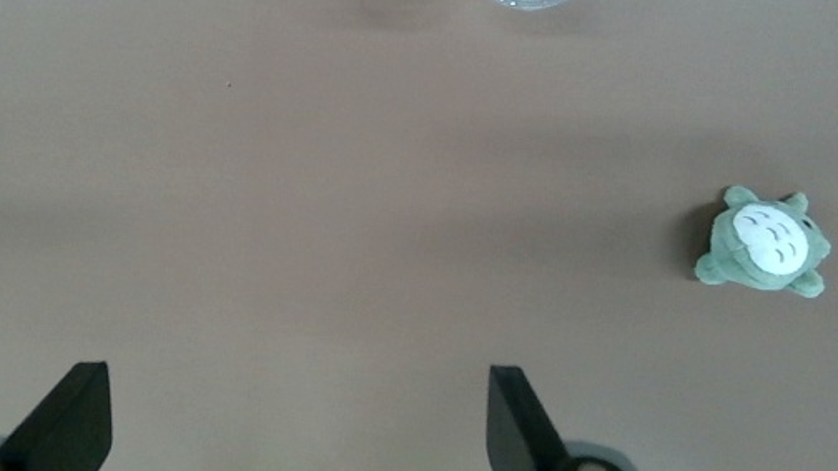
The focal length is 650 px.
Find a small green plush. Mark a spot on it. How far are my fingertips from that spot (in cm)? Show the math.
Where the fingertips would meet: at (306, 381), depth ≈ 16.4 cm
Small green plush: at (767, 245), depth ≈ 53.0 cm
Forward = object depth - fingertip depth = 53.0 - 16.4 = 36.6 cm
Right of the fingertips ≈ 35.9 cm
Down from the fingertips ≈ 2.2 cm
Distance = √(forward² + right² + down²) = √(36.6² + 35.9² + 2.2²) = 51.3 cm
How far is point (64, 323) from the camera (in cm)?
60.8
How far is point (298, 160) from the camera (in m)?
0.571
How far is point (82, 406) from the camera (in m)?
0.134
